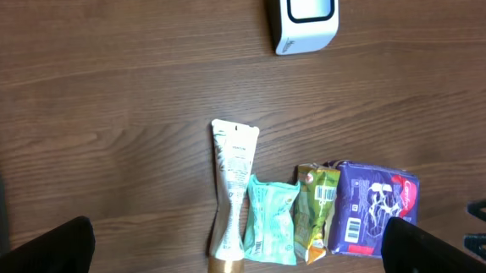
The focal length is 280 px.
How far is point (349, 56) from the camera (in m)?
0.47
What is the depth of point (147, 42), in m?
0.42
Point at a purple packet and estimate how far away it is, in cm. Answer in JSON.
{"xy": [378, 189], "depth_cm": 38.6}
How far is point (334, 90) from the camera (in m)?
0.46
